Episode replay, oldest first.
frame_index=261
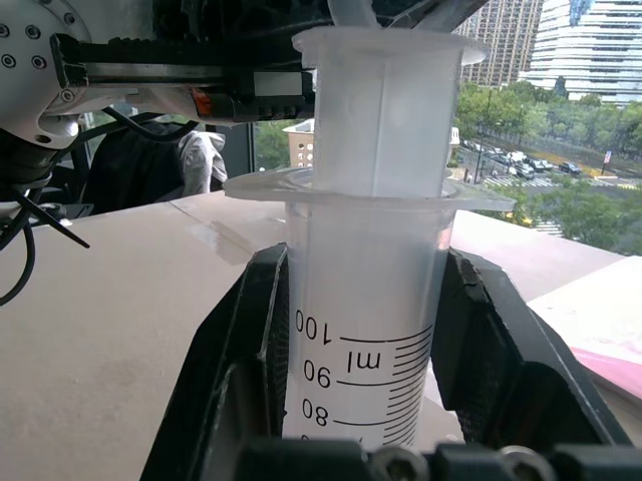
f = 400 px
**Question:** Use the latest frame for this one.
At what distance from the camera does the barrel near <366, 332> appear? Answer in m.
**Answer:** 0.082 m.

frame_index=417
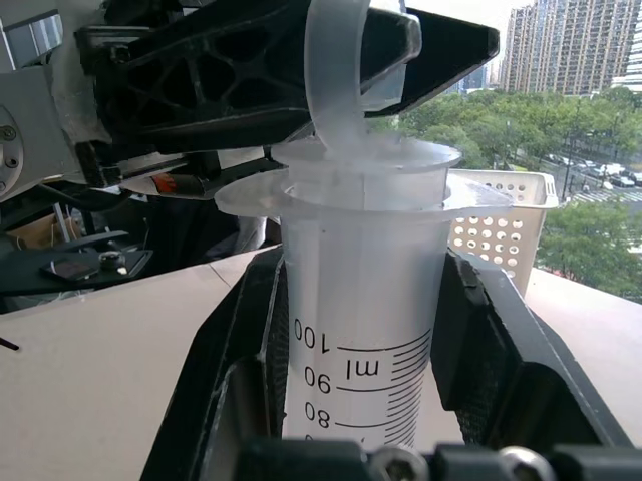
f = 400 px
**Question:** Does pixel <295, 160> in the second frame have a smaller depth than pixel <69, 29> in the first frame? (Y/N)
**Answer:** Y.

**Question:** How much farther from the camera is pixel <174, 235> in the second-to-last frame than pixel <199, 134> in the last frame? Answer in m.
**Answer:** 0.422 m.

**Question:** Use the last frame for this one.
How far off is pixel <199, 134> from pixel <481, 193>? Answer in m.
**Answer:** 0.064 m.

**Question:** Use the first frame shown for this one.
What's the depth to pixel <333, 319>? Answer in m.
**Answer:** 0.082 m.

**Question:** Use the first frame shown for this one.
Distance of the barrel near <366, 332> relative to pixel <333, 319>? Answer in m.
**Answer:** 0.007 m.

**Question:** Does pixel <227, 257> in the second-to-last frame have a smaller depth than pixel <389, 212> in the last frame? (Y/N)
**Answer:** N.

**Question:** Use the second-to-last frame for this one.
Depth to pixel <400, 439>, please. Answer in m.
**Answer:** 0.094 m.

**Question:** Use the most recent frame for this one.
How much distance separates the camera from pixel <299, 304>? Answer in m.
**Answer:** 0.084 m.

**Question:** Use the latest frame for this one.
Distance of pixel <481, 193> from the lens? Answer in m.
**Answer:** 0.080 m.

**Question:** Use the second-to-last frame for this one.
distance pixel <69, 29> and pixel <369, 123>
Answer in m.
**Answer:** 0.164 m.

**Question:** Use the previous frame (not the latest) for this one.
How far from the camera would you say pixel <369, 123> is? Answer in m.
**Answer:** 0.074 m.

